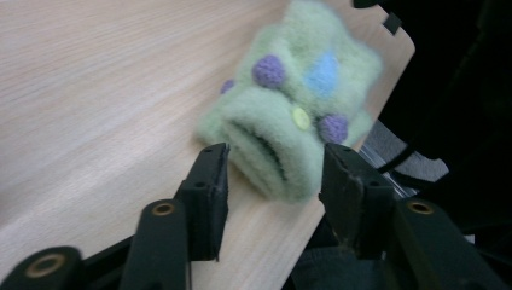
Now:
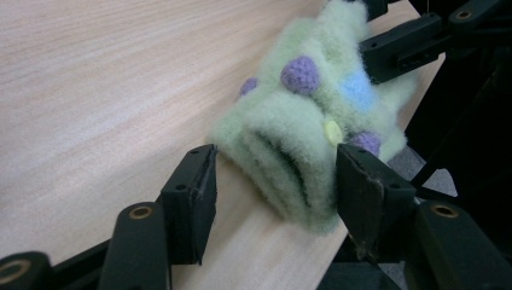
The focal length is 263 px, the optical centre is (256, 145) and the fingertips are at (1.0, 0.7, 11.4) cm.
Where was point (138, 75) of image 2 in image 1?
[130, 84]
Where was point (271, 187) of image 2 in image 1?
[251, 169]
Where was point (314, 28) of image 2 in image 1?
[281, 28]
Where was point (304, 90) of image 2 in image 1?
[272, 84]
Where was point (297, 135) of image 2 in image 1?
[267, 120]
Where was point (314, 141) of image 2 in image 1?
[282, 124]
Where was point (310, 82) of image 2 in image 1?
[276, 77]
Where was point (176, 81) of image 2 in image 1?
[164, 87]
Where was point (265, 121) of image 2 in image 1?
[238, 111]
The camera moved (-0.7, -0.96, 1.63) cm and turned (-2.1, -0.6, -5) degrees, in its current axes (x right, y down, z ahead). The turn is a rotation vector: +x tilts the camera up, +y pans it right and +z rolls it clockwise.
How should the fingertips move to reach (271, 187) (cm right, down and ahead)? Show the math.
Same point in image 1: (251, 169)
Lens distortion: small
Corrected for the turn = (251, 169) rotated by (2.1, 0.6, 5) degrees = (252, 159)
Disparity in y = 159 - 187 = -28 px
Pixels from centre = 159 - 145 = 14 px
Depth = (focal length * move down - pixels from centre * move ahead) / disparity = (263 * (-0.96) - 14 * 1.63) / (-28) = (-252.48 - 22.82) / (-28) = -275.3 / (-28) = 9.8 cm
Right of the camera = (x - centre x) * depth / focal length = (271 - 256) * 9.8 / 263 = 0.6 cm
Down from the camera = (y - centre y) * depth / focal length = (187 - 145) * 9.8 / 263 = 1.6 cm
Offset = (right, down, depth) - fingertips = (0.6, 1.6, 9.8) - (1.0, 0.7, 11.4) = (-0.4, 0.9, -1.6) cm
Between the fingers? yes
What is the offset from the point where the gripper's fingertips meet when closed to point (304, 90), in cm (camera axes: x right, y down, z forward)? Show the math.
Same point in image 1: (272, 84)
Lens distortion: small
Corrected for the turn = (272, 84) rotated by (2.1, 0.6, 5) degrees = (281, 75)
Disparity in x = 281 - 304 = -23 px
Pixels from centre = 281 - 256 = 25 px
Depth = (focal length * move right - pixels from centre * move ahead) / disparity = (263 * (-0.7) - 25 * 1.63) / (-23) = (-184.1 - 40.75) / (-23) = -224.85 / (-23) = 9.8 cm
Right of the camera = (x - centre x) * depth / focal length = (304 - 256) * 9.8 / 263 = 1.8 cm
Down from the camera = (y - centre y) * depth / focal length = (90 - 145) * 9.8 / 263 = -2.0 cm
Offset = (right, down, depth) - fingertips = (1.8, -2.0, 9.8) - (1.0, 0.7, 11.4) = (0.8, -2.7, -1.6) cm
Between the fingers? no
